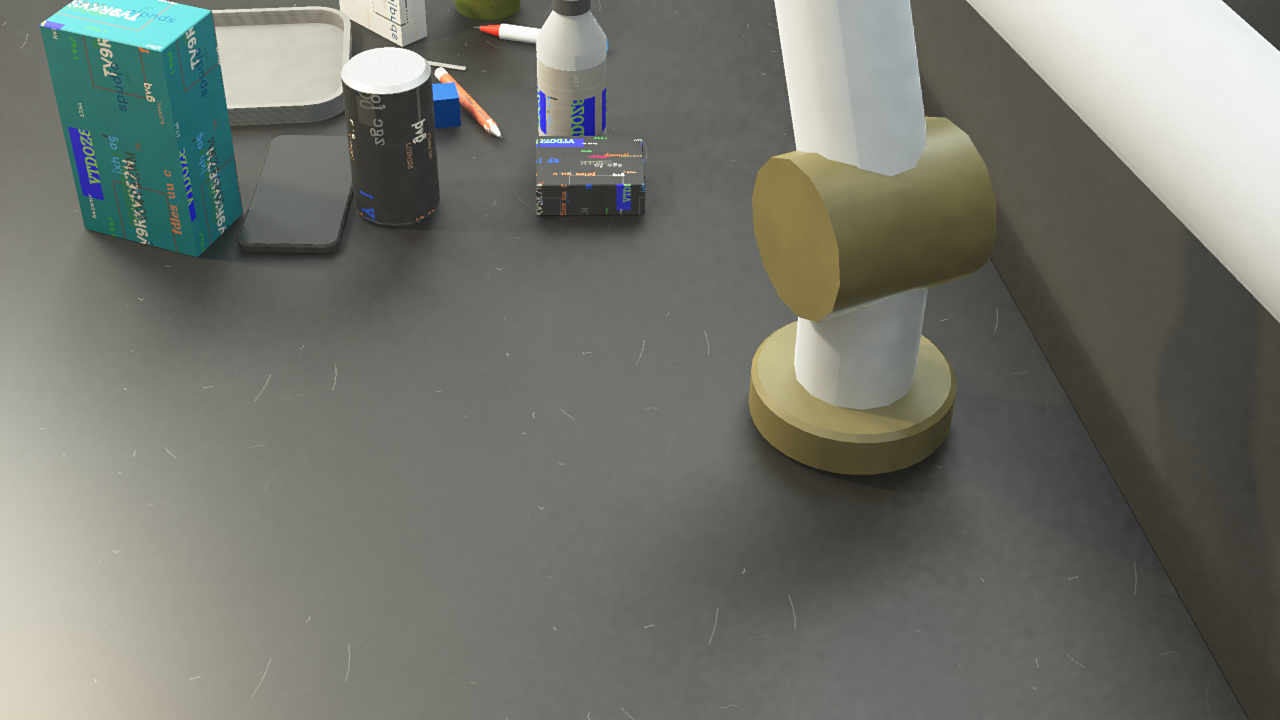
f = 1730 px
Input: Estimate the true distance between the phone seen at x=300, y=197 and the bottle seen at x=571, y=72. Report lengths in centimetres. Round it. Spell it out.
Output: twenty-three centimetres
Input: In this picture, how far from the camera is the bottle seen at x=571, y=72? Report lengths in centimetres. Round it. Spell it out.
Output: one hundred thirty-six centimetres
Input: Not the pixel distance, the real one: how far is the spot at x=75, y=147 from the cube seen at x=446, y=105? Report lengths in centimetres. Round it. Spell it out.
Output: thirty-one centimetres
